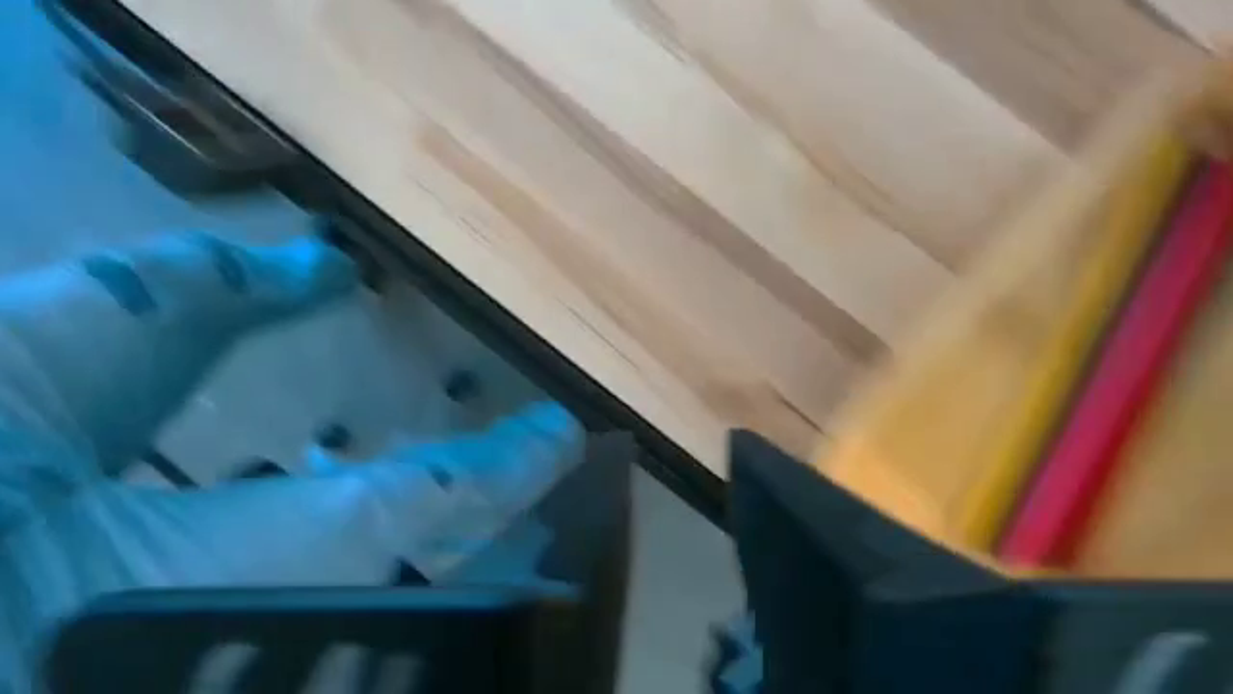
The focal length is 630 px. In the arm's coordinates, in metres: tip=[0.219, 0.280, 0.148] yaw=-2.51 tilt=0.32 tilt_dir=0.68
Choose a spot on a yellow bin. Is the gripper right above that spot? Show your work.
Yellow bin: pixel (966, 417)
Going straight down, the gripper lands at: (781, 254)
Error right in the picture: about 0.080 m
Error up in the picture: about -0.061 m
Picture right, in the arm's axes = (cos(yaw), sin(yaw)) = (cos(-2.51), sin(-2.51)) = (-0.807, -0.590)
Picture up, in the arm's axes = (-sin(yaw), cos(yaw)) = (0.590, -0.807)
Move = error right * picture right + error up * picture up = 0.080 * (-0.807, -0.590) + (-0.061) * (0.590, -0.807) = (-0.101, 0.002) m
New position = tip + move = (0.219, 0.280) + (-0.101, 0.002) = (0.118, 0.282) m
Distance to move = sqrt((-0.101)^2 + 0.002^2) = 0.101 m
Lined up (within 0.02 m)? 0.101 >= 0.02, so no
